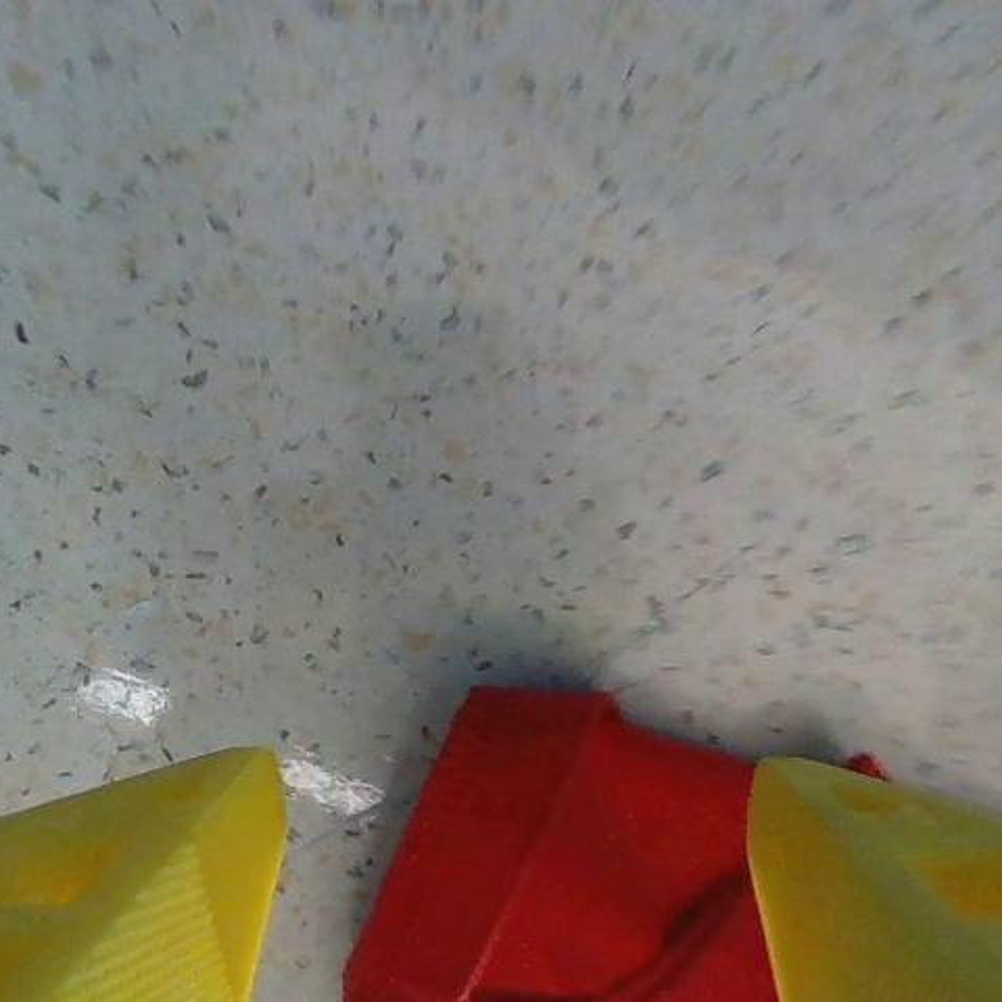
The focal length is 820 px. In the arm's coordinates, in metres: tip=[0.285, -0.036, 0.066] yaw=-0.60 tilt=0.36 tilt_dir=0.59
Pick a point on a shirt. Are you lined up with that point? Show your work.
Shirt: pixel (566, 836)
Going straight down, the gripper lands at: (473, 644)
Error right in the image ≈ 0.013 m
Error up in the image ≈ -0.026 m
Image right, in the arm's axes = (cos(yaw), sin(yaw)) = (cos(-0.60), sin(-0.60)) = (0.825, -0.565)
Image up, in the arm's axes = (-sin(yaw), cos(yaw)) = (0.565, 0.825)
Move = error right × image right + error up × image up = 0.013 × (0.825, -0.565) + (-0.026) × (0.565, 0.825) = (-0.004, -0.029) m
Target = tip + move = (0.285, -0.036) + (-0.004, -0.029) = (0.281, -0.065) m
Distance to move = √((-0.004)² + (-0.029)²) = 0.029 m
Lined up (within 0.02 m)? 0.029 ≥ 0.02, so no
